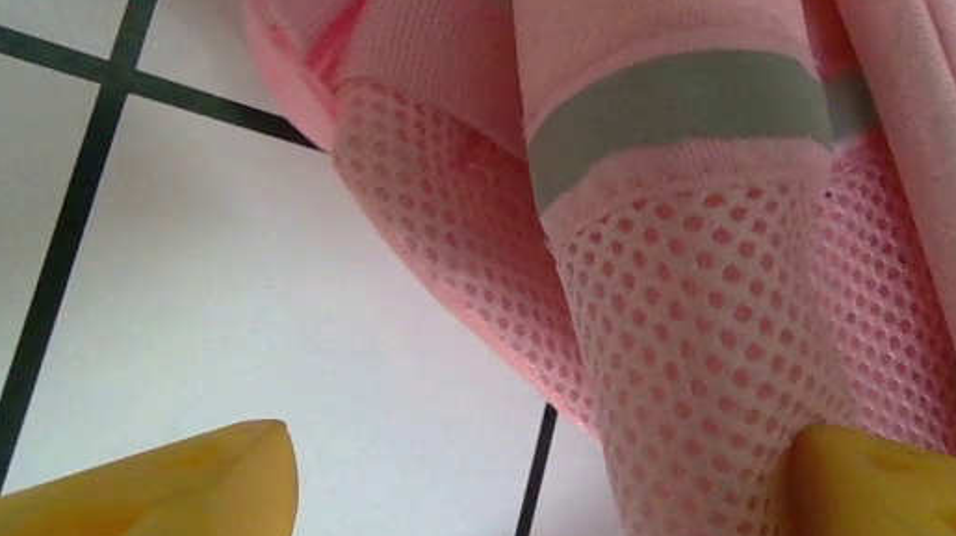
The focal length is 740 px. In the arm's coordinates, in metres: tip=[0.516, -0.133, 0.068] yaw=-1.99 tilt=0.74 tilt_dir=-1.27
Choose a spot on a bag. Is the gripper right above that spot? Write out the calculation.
Bag: at (734, 299)
Going straight down, the gripper lands at: (536, 458)
Offset right in the image ≈ 0.010 m
Offset up in the image ≈ 0.023 m
Image right, in the arm's axes = (cos(yaw), sin(yaw)) = (cos(-1.99), sin(-1.99)) = (-0.407, -0.913)
Image up, in the arm's axes = (-sin(yaw), cos(yaw)) = (0.913, -0.407)
Move = offset right × image right + offset up × image up = 0.010 × (-0.407, -0.913) + 0.023 × (0.913, -0.407) = (0.017, -0.018) m
New position = tip + move = (0.516, -0.133) + (0.017, -0.018) = (0.533, -0.151) m
Length of the move = √(0.017² + (-0.018)²) = 0.025 m
Lined up (within 0.02 m)? 0.025 ≥ 0.02, so no
